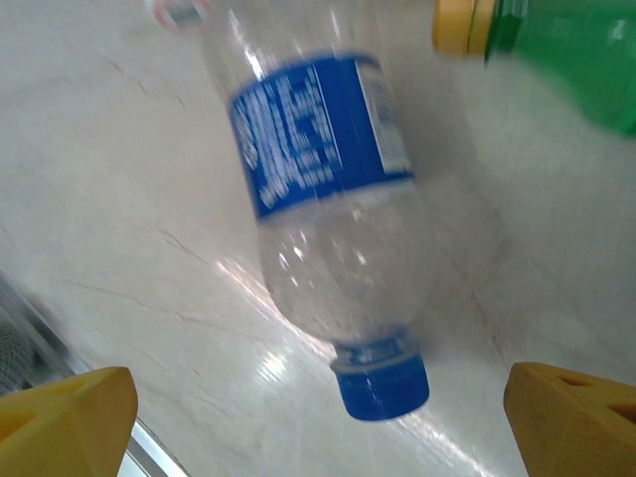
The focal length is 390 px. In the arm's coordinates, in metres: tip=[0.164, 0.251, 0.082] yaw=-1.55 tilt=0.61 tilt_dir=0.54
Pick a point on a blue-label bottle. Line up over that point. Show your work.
Blue-label bottle: at (328, 199)
Spot straight below the gripper: (354, 354)
Gap right in the picture ≈ -0.002 m
Gap up in the picture ≈ 0.047 m
Picture right, in the arm's axes = (cos(yaw), sin(yaw)) = (cos(-1.55), sin(-1.55)) = (0.021, -1.000)
Picture up, in the arm's axes = (-sin(yaw), cos(yaw)) = (1.000, 0.021)
Move = gap right × picture right + gap up × picture up = -0.002 × (0.021, -1.000) + 0.047 × (1.000, 0.021) = (0.047, 0.003) m
Target = tip + move = (0.164, 0.251) + (0.047, 0.003) = (0.211, 0.254) m
Length of the move = √(0.047² + 0.003²) = 0.047 m
Lined up before moving (within 0.02 m)? 0.047 ≥ 0.02, so no
